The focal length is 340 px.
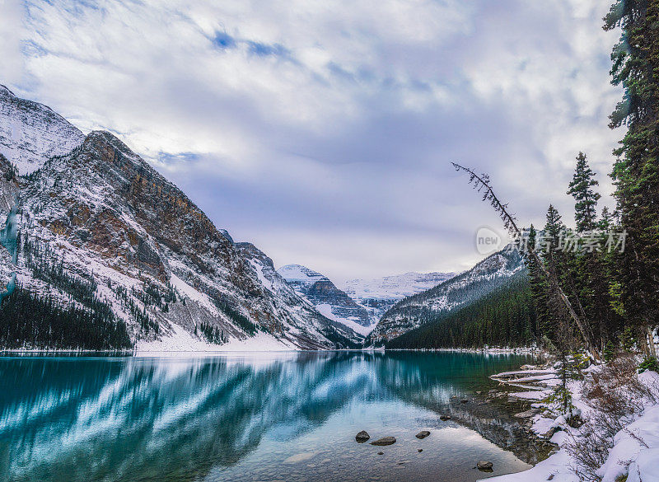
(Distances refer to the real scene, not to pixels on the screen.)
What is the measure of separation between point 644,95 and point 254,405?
36284 mm

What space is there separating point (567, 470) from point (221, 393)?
35981 millimetres

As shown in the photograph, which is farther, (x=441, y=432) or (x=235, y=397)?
(x=235, y=397)

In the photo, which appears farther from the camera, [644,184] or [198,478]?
[644,184]

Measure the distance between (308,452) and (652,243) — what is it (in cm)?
2076

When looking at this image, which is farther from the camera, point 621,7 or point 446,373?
point 446,373

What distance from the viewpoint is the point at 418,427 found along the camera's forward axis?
21328 millimetres

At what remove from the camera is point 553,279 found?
19047 millimetres

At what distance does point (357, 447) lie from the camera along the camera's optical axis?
1783 centimetres

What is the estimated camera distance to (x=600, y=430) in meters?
9.29

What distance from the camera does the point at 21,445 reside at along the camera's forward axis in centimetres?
1856

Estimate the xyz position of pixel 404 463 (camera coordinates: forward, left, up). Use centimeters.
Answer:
(1495, -332, -980)

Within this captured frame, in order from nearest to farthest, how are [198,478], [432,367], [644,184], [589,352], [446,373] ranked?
[198,478], [644,184], [589,352], [446,373], [432,367]

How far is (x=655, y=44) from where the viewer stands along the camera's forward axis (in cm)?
1673

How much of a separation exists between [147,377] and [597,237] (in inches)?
2220

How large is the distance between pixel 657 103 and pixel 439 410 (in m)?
23.2

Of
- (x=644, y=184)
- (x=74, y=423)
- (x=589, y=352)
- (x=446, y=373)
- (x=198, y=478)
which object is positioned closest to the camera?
(x=198, y=478)

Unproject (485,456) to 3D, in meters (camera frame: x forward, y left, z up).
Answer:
(15.02, -6.91, -9.51)

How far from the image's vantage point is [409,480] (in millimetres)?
12945

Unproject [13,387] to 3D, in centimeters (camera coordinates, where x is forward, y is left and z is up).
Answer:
(3622, 3371, -1565)

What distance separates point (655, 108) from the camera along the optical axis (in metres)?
17.3

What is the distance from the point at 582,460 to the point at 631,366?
1022 cm

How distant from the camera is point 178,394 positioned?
36.1m
